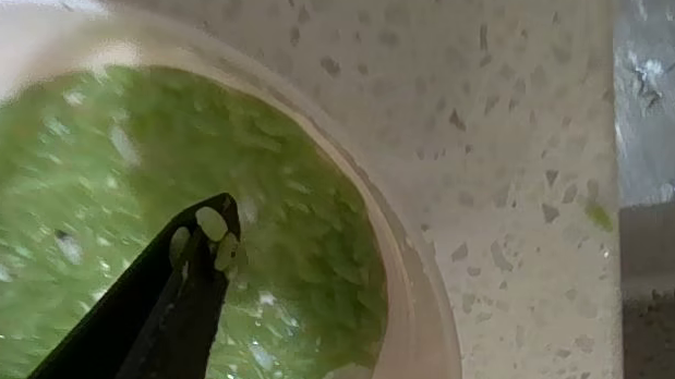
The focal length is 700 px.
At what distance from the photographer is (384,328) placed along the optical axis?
157 mm

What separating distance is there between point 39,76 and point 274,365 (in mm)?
77

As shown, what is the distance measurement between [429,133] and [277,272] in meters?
0.045

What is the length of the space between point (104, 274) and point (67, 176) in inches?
0.87

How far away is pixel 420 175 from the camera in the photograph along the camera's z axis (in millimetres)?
155

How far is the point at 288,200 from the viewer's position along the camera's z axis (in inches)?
6.06

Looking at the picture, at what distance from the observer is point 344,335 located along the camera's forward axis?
0.519ft

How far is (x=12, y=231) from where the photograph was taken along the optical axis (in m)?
0.156

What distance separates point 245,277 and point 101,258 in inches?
1.19

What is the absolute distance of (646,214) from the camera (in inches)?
14.96

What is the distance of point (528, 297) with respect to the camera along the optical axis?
0.160 m

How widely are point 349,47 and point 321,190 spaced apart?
0.030 m

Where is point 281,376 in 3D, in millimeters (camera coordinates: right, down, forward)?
(-13, 43, 161)

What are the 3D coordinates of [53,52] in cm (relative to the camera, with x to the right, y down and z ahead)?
(-5.3, -2.6, 14.6)

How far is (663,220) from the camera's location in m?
0.378

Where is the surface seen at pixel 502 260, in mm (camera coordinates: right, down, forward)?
(38, 16, 158)

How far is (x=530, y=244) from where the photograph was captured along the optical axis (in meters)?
0.157

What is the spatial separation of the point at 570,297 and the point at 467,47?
2.48 inches
